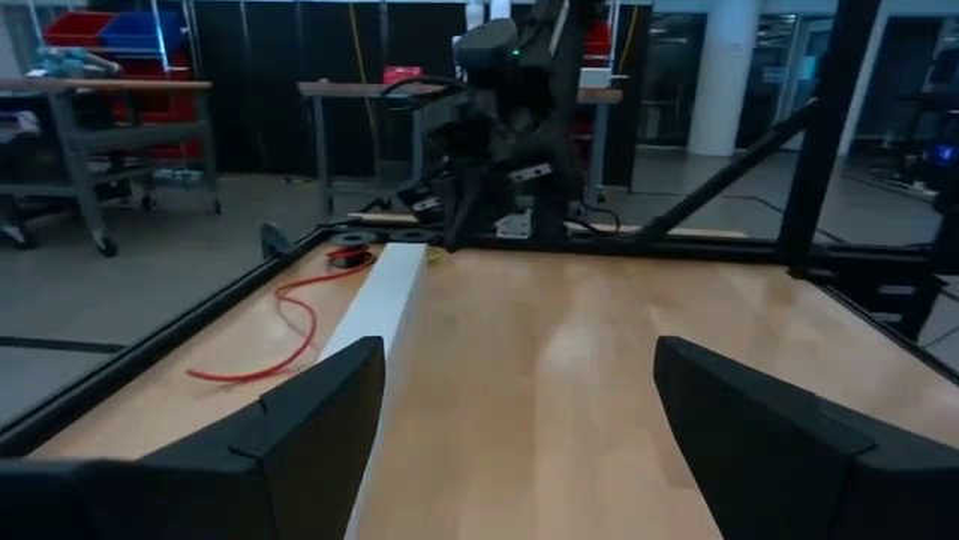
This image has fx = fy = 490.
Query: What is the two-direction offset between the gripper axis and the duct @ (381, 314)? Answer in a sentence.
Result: To line the gripper up with the duct @ (381, 314) in its own frame, it should move 10.1 centimetres to the left and 12.4 centimetres down.
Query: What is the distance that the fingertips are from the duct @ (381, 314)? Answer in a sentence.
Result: The straight-line distance between the gripper tips and the duct @ (381, 314) is 33.5 centimetres.
